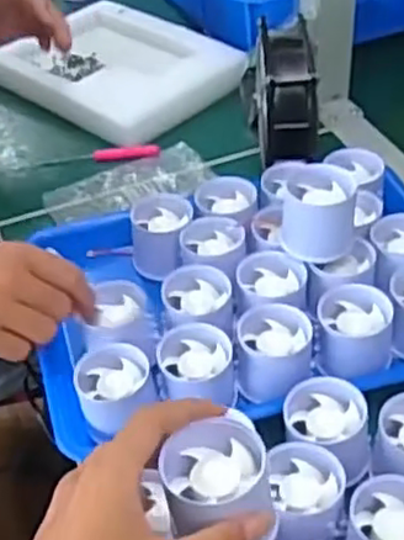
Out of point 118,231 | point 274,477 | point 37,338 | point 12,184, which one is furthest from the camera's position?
point 12,184

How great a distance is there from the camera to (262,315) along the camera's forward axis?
1.878 feet

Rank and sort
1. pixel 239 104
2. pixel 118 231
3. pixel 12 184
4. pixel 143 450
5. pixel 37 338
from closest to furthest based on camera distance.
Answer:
pixel 143 450 → pixel 37 338 → pixel 118 231 → pixel 12 184 → pixel 239 104

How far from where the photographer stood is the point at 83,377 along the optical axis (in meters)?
0.541

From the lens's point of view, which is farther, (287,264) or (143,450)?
(287,264)

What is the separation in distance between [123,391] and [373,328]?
17.9 centimetres

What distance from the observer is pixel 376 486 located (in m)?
0.467

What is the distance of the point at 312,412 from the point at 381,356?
8.6 centimetres

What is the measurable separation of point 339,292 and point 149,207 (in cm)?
18.5

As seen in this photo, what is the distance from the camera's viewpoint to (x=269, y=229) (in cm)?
64.9

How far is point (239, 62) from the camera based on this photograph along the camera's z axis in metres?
0.863

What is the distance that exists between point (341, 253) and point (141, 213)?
17.4 centimetres

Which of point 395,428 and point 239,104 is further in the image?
point 239,104

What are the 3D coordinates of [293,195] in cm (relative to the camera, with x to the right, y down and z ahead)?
(6.7, -5.5, 59.7)

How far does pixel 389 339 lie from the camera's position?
0.568 meters

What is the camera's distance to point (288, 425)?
50.5 cm

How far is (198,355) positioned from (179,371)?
19 mm

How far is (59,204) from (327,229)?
0.921ft

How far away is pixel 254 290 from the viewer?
1.953ft

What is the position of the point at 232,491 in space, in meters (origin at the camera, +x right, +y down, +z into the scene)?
(0.014, 0.105, 0.375)

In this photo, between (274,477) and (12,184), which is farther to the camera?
(12,184)

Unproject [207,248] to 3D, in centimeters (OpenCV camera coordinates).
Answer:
(0.4, -1.7, 63.6)

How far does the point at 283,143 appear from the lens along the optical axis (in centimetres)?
72.2
